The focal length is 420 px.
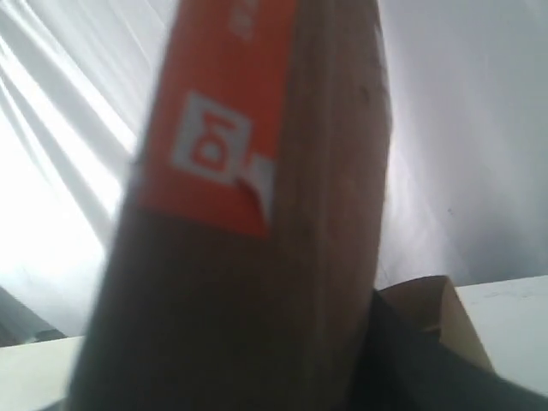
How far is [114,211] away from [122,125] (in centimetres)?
32.2

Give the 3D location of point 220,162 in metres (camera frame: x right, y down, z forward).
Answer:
(-0.007, -0.003, 0.053)

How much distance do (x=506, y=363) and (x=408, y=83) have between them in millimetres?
408

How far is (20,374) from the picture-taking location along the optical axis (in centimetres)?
175.8

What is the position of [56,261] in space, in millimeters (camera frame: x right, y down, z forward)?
(-805, 272, 1587)

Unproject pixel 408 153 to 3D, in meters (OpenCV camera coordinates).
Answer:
(0.228, -0.059, 0.711)

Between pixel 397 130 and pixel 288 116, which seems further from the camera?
pixel 397 130

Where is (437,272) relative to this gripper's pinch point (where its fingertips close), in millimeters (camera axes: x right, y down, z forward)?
(313, 127, 685)

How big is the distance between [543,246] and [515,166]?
6.01 inches

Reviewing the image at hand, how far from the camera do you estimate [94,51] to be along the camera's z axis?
0.910 m

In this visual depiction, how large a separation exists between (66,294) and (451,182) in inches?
61.87

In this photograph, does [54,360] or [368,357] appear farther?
[54,360]

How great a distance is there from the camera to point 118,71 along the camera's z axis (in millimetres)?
910

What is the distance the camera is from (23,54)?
1014 millimetres

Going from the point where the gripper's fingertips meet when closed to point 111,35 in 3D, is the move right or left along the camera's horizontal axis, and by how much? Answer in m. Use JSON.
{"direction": "left", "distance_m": 0.326}

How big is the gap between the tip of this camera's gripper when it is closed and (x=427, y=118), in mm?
616

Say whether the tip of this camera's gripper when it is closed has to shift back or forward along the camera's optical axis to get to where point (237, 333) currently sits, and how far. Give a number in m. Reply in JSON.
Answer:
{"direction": "back", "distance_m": 0.066}

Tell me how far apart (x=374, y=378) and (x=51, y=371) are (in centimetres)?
191.1

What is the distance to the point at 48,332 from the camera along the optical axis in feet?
6.909

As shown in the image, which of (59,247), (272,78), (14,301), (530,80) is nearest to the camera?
(272,78)

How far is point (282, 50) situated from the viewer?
6.2cm

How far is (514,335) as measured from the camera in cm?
56.1

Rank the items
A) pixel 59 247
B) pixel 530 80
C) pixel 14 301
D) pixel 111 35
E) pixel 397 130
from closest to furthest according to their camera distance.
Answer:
pixel 530 80
pixel 397 130
pixel 111 35
pixel 59 247
pixel 14 301

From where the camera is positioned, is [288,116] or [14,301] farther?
[14,301]

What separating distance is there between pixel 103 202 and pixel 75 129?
23.6 centimetres

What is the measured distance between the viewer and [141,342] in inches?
1.87

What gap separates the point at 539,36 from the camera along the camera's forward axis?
55.2 centimetres
